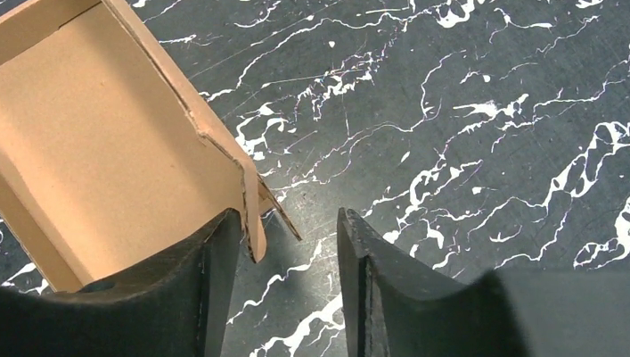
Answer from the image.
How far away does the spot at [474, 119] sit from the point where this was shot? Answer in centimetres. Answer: 30.0 cm
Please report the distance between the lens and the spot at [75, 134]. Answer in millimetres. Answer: 260 mm
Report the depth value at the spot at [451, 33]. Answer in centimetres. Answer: 30.9 cm
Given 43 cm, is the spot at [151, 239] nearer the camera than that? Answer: yes
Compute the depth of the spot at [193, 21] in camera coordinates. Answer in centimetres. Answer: 28.5 cm
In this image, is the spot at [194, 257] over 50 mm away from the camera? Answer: yes
